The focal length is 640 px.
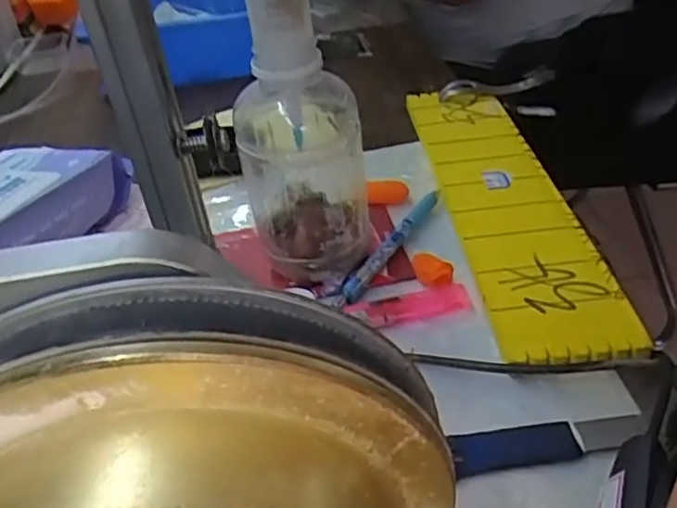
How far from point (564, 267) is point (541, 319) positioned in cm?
4.8

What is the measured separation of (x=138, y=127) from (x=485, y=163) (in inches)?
11.92

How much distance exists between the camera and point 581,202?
3.767 feet

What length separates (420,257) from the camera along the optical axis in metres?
0.43

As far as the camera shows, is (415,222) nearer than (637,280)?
Yes

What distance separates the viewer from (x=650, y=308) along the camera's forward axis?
136.9 centimetres

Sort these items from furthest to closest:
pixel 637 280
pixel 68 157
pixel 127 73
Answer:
pixel 637 280, pixel 68 157, pixel 127 73

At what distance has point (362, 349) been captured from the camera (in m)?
0.13

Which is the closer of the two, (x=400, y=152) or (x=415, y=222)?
(x=415, y=222)

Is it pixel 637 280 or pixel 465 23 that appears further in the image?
pixel 637 280

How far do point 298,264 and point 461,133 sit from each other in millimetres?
216

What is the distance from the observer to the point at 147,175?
292mm

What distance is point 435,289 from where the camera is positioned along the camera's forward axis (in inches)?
15.84

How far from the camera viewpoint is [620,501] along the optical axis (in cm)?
24.2

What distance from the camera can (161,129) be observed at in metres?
0.28

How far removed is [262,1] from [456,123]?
26.7 centimetres

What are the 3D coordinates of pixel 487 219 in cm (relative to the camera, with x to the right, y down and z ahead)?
(10.4, -2.4, 44.6)

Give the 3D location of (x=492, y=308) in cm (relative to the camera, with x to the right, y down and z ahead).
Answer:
(9.2, 3.2, 37.9)

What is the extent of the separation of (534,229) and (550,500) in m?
0.19

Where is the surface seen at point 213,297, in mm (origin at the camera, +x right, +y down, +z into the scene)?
(-24, 8, 120)

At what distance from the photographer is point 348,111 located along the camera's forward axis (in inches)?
15.58

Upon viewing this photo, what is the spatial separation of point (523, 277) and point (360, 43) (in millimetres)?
473

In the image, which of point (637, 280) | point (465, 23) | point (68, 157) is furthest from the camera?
point (637, 280)
